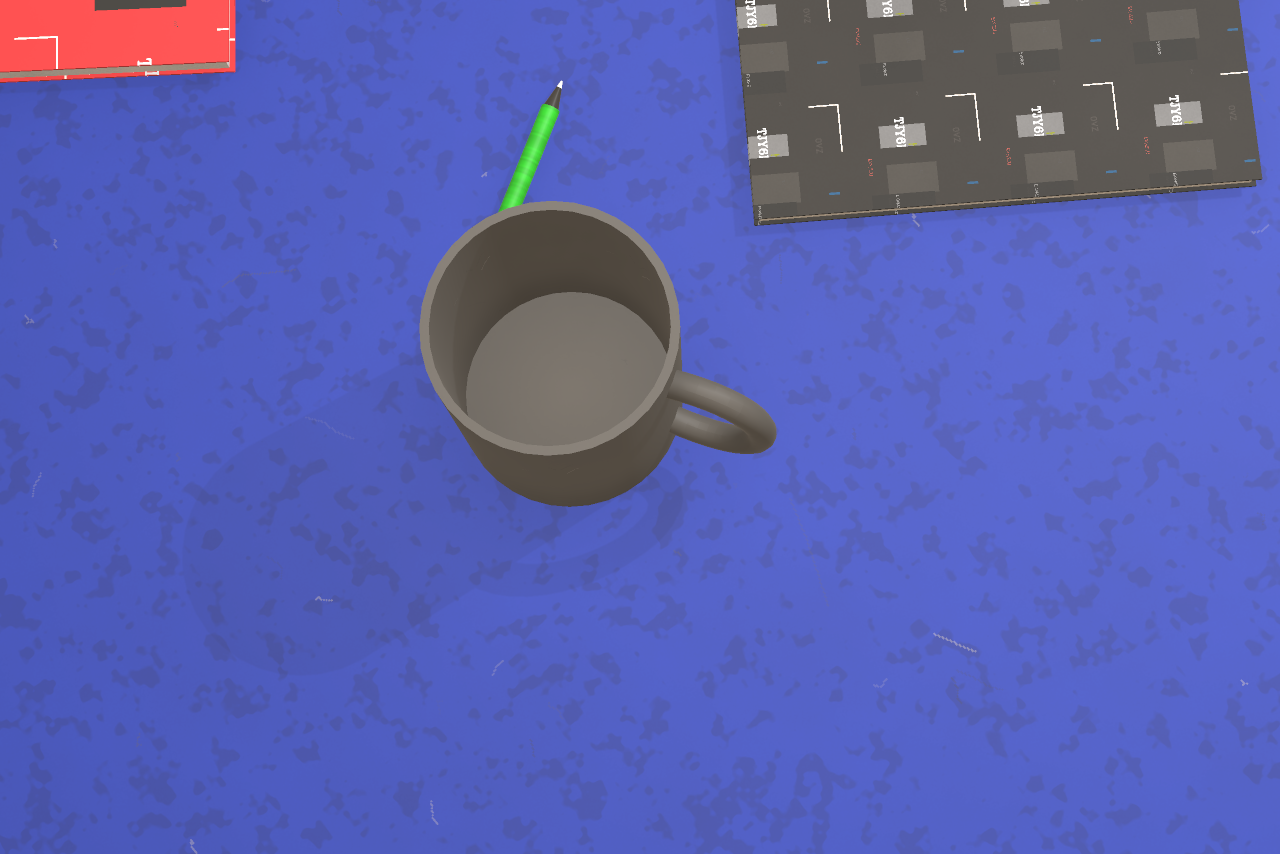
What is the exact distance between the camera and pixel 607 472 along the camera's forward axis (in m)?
0.713

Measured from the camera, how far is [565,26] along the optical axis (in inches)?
31.60

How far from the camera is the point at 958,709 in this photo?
751 mm

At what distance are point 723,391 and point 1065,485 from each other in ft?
0.520

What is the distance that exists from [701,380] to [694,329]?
0.104 m

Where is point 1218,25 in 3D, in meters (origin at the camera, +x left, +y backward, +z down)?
(-0.217, -0.785, -0.150)

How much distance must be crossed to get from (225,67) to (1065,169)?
320 millimetres

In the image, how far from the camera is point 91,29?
0.795 meters

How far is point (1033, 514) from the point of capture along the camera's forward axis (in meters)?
0.763

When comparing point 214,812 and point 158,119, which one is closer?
point 214,812

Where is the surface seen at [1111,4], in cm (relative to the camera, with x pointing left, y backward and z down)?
(-17.7, -78.8, -15.9)

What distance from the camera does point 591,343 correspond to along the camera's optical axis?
0.775 m

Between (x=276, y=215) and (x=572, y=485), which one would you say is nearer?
(x=572, y=485)

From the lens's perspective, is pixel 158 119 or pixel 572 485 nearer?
pixel 572 485

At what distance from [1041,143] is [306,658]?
33.0 centimetres

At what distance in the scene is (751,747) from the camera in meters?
0.751

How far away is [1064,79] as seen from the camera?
0.783 metres

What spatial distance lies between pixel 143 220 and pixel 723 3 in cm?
23.5

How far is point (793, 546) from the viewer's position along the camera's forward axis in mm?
764

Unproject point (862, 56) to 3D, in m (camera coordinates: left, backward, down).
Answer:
(-0.084, -0.787, -0.139)

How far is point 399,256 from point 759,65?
0.153 meters
